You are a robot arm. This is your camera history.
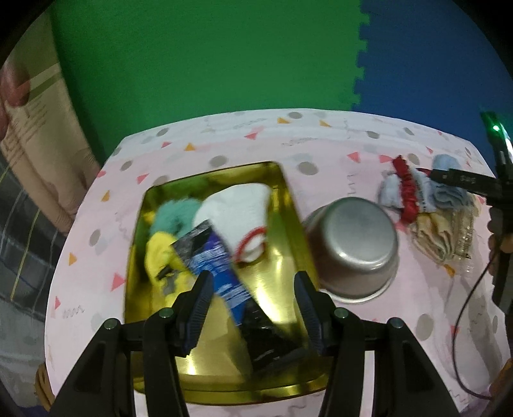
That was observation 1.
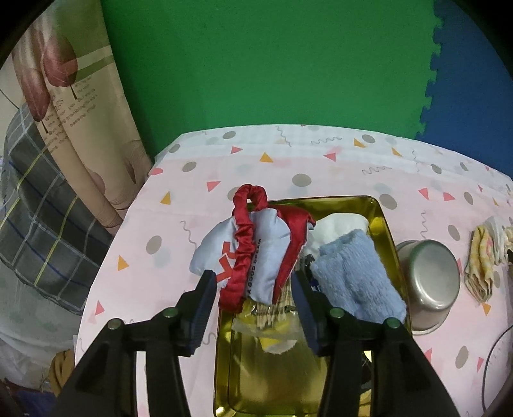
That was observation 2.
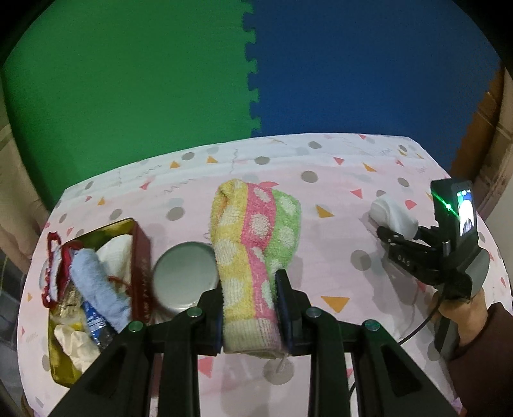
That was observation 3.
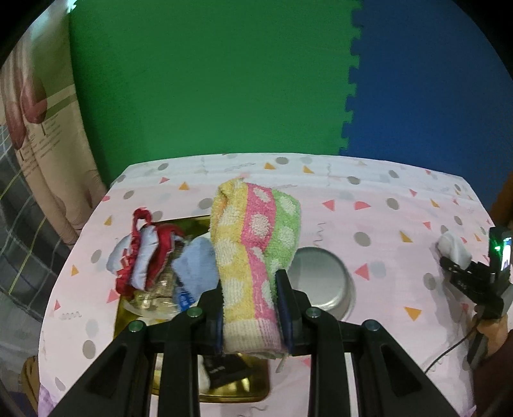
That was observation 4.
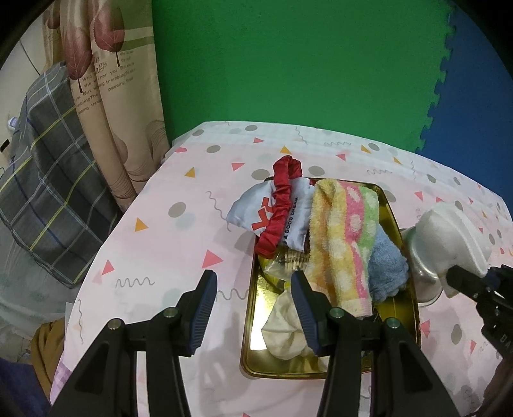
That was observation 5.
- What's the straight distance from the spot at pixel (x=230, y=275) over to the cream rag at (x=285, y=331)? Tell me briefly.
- ~10 cm
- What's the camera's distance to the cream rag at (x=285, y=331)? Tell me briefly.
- Somewhere near 16 cm.
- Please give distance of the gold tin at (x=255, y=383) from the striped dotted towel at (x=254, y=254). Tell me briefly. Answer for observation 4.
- I'd say 17 cm.
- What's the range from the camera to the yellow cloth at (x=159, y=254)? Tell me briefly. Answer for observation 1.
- Estimated at 19 cm.
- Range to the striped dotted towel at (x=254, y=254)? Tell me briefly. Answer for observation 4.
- 11 cm.
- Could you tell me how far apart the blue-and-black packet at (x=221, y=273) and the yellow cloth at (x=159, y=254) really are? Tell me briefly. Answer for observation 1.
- roughly 7 cm
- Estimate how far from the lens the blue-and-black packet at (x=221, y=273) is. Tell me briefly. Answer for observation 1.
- 17 cm.
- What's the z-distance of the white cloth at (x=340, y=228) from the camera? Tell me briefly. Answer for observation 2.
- I'd estimate 20 cm.
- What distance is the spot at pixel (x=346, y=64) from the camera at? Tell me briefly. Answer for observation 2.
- Close to 27 cm.
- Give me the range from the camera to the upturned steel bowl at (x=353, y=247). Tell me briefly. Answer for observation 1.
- The depth is 16 cm.
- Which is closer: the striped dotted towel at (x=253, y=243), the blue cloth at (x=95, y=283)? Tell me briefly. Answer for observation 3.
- the striped dotted towel
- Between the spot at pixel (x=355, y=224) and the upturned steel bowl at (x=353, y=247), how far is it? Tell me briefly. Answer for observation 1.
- I'd say 3 cm.
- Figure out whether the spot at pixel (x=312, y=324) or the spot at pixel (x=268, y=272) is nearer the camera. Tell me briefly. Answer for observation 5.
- The spot at pixel (x=312, y=324).
